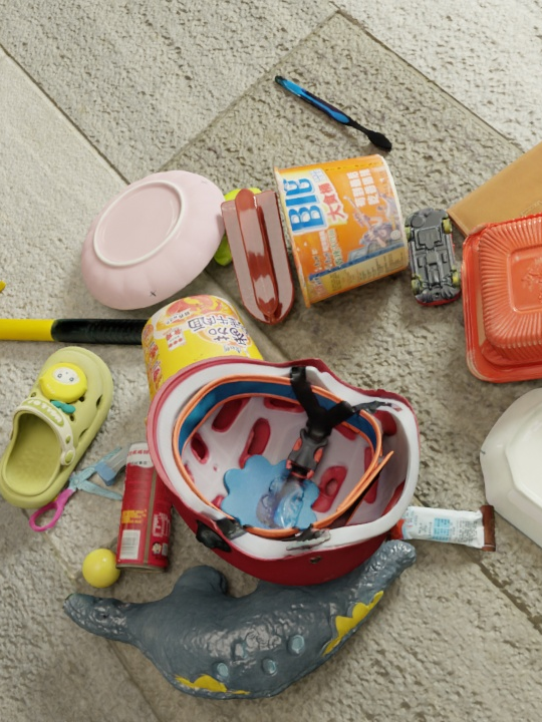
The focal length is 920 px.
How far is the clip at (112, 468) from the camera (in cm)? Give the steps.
Edge pixels: (95, 472), (127, 448)
Actual span ≈ 4.4 cm
Span in the image = √((127 − 95)² + (472 − 448)²) = 40 px
Depth = focal length × actual span ÷ span in the image = 920 × 4.4 ÷ 40 = 101.2 cm
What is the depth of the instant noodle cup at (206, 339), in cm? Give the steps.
Edge pixels: (148, 387), (258, 347)
Actual span ≈ 12.1 cm
Span in the image = √((258 − 148)² + (387 − 347)²) = 117 px
Depth = focal length × actual span ÷ span in the image = 920 × 12.1 ÷ 117 = 95.1 cm
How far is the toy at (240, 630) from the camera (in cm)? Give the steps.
Edge pixels: (64, 604), (416, 559)
Actual span ≈ 33.8 cm
Span in the image = √((416 − 64)² + (604 − 559)²) = 355 px
Depth = focal length × actual span ÷ span in the image = 920 × 33.8 ÷ 355 = 87.6 cm
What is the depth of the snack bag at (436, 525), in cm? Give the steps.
Edge pixels: (392, 528), (495, 528)
Actual span ≈ 9.7 cm
Span in the image = 495 − 392 = 103 px
Depth = focal length × actual span ÷ span in the image = 920 × 9.7 ÷ 103 = 86.6 cm
